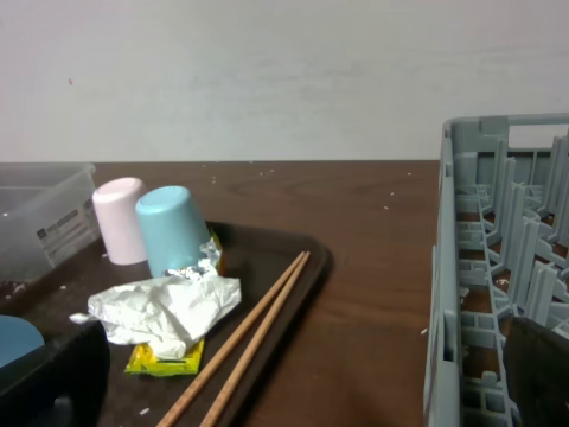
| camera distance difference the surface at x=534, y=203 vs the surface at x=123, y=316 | 10.6 centimetres. |
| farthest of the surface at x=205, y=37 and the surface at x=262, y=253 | The surface at x=205, y=37. |
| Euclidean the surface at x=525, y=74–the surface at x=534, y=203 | 18.3 centimetres. |
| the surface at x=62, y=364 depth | 7.9 centimetres. |
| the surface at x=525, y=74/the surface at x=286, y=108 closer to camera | The surface at x=525, y=74. |
